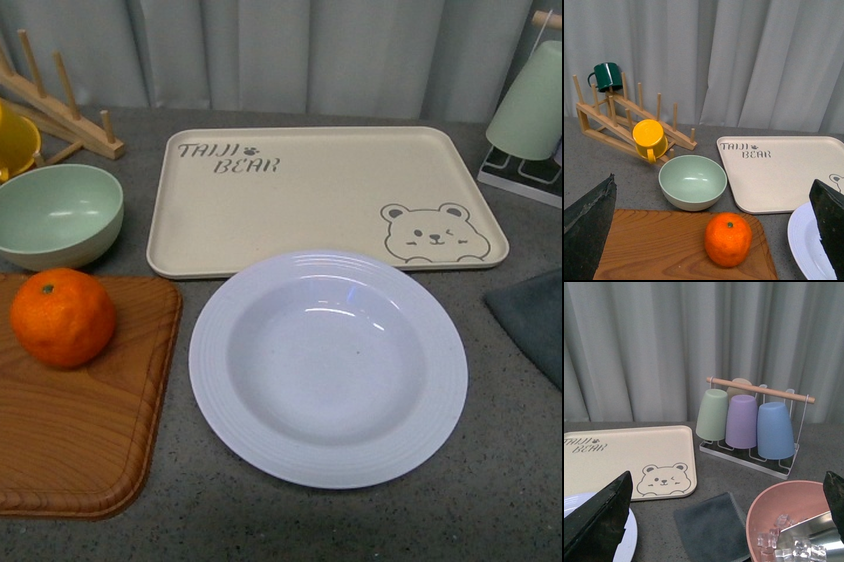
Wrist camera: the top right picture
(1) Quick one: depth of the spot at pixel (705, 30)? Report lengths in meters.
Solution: 0.621
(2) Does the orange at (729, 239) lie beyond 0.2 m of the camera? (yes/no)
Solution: yes
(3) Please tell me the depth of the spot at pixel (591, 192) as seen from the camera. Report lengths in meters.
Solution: 0.083
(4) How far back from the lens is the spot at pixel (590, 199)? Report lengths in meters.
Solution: 0.079
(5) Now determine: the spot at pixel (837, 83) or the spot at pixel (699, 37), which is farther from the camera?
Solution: spot at pixel (837, 83)
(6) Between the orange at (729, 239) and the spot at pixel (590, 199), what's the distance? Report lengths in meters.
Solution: 0.287
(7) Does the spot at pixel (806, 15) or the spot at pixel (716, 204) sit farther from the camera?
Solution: spot at pixel (806, 15)
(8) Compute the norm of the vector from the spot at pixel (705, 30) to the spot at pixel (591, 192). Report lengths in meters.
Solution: 0.623
